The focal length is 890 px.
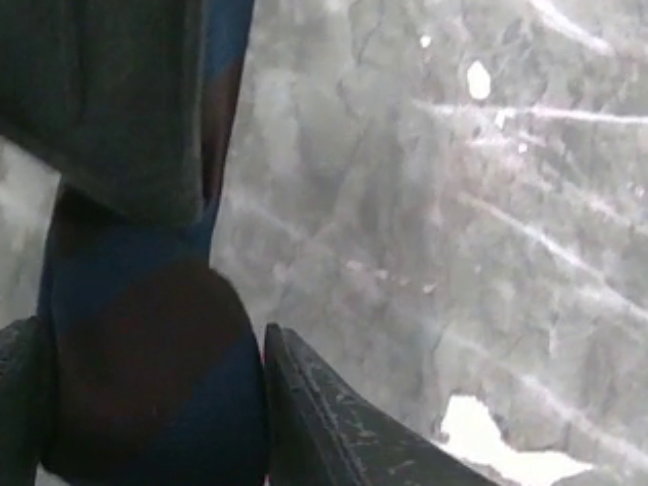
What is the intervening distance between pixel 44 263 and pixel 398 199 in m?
0.081

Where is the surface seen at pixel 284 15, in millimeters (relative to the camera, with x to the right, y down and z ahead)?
(-10, -54, 210)

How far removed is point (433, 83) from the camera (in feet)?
0.697

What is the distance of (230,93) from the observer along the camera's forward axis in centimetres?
20.4

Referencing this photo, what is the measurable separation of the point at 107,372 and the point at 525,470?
0.352ft

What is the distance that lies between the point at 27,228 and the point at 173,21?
0.066 meters

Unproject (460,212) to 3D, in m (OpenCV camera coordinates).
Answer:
(0.030, -0.007, 0.208)

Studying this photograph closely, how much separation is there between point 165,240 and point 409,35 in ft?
0.263

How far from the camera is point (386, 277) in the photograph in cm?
20.2

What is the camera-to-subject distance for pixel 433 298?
20.3 centimetres

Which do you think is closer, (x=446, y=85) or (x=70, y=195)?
(x=70, y=195)

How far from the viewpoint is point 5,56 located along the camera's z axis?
144mm

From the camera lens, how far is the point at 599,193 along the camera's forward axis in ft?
0.701

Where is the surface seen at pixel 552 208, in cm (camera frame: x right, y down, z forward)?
(5.1, -0.8, 21.1)

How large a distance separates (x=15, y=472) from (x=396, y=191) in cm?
11.2

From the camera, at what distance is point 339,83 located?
20.9 centimetres

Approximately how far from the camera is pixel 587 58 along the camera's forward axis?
0.721ft

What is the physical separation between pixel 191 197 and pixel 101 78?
0.111 ft

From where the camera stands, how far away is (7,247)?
0.623ft
